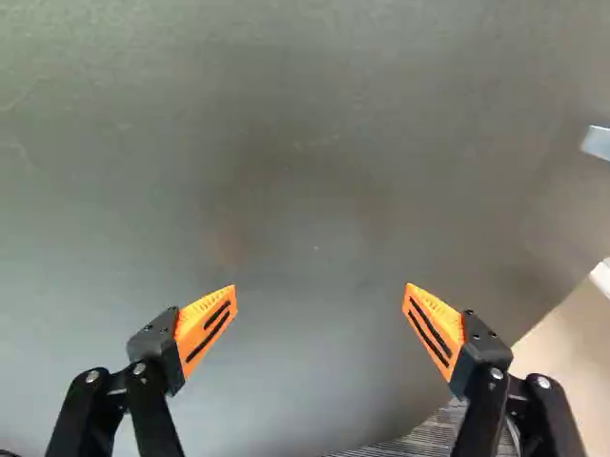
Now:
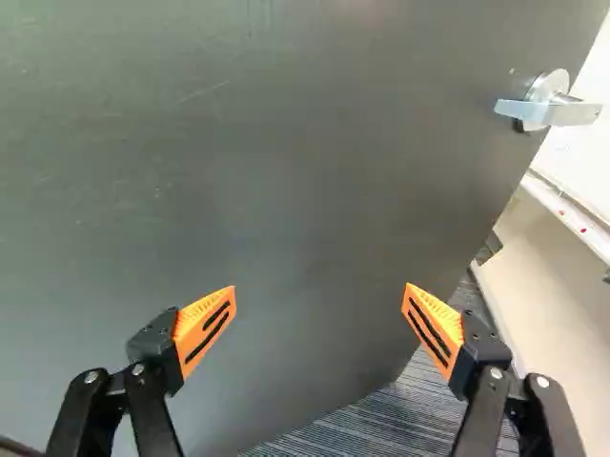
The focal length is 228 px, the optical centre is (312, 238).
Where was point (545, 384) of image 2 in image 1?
on the gripper
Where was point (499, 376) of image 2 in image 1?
on the gripper
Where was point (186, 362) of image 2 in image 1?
on the gripper
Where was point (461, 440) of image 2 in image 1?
on the gripper
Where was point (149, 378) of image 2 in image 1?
on the gripper
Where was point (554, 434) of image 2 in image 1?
on the gripper
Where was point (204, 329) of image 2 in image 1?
on the gripper
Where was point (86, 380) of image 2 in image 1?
on the gripper
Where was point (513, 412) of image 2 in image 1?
on the gripper
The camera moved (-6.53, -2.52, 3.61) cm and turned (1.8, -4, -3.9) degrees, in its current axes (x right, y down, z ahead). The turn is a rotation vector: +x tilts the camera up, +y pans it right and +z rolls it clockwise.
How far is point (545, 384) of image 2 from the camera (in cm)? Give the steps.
Match in image 1: it moves with the camera, so can't triangulate
Depth by eye: about 9.6 cm
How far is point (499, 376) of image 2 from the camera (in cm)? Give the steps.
Match in image 1: it moves with the camera, so can't triangulate
Depth by eye: about 10.1 cm
